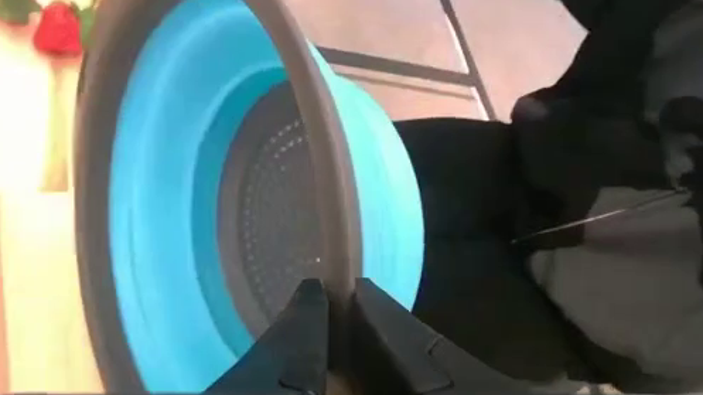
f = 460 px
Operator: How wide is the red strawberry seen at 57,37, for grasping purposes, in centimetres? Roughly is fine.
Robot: 3cm or so.
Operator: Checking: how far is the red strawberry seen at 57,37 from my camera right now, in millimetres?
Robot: That's 288mm.
